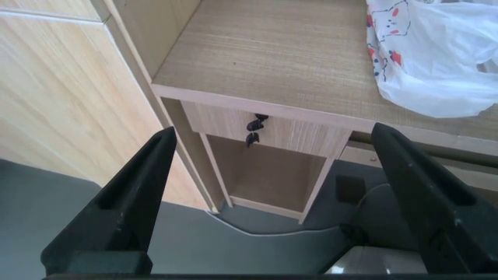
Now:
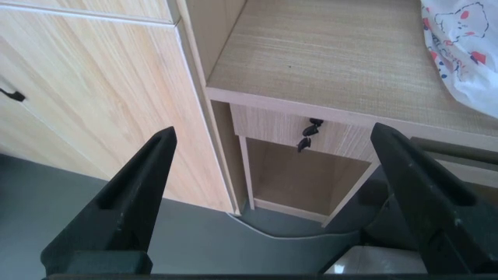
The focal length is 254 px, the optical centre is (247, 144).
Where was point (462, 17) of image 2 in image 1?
[393, 14]
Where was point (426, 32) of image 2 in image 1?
[368, 29]
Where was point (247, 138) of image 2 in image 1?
[207, 135]
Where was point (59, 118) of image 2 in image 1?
[23, 117]
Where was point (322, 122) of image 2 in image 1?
[267, 117]
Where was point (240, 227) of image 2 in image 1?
[220, 225]
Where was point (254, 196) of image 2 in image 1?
[230, 193]
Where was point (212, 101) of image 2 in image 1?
[163, 98]
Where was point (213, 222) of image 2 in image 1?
[191, 219]
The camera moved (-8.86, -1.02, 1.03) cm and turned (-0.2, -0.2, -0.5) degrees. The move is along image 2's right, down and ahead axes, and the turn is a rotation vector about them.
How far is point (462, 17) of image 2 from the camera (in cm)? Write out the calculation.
Same point in image 1: (393, 14)
Lens distortion: small
Without the rotation = (393, 14) rotated by (0.2, 0.2, 0.5) degrees = (396, 14)
Parallax in x = 396 − 462 = -66 px
Pixels from centre = 396 − 247 = 149 px
Depth = (focal length × move right − pixels from centre × move ahead) ÷ parallax = (254 × (-8.86) − 149 × 1.03) ÷ (-66) = (-2250.44 − 153.47) ÷ (-66) = -2403.91 ÷ (-66) = 36.4 cm
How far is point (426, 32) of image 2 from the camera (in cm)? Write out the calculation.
Same point in image 1: (368, 29)
Lens distortion: small
Without the rotation = (368, 29) rotated by (0.2, 0.2, 0.5) degrees = (370, 29)
Parallax in x = 370 − 426 = -56 px
Pixels from centre = 370 − 247 = 123 px
Depth = (focal length × move right − pixels from centre × move ahead) ÷ parallax = (254 × (-8.86) − 123 × 1.03) ÷ (-56) = (-2250.44 − 126.69) ÷ (-56) = -2377.13 ÷ (-56) = 42.4 cm
